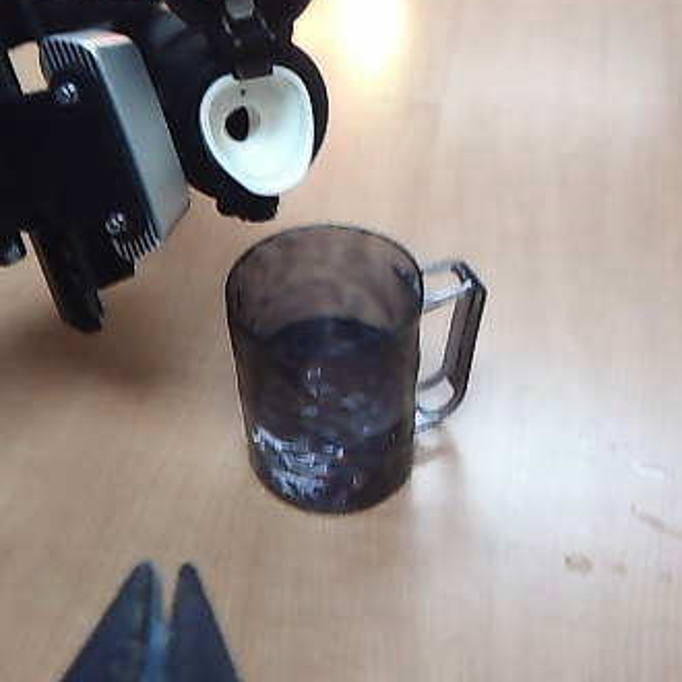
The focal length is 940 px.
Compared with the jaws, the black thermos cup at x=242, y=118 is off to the right.
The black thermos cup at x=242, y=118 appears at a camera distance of 14 inches.
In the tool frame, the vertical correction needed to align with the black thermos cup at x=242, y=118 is 1 inch down.
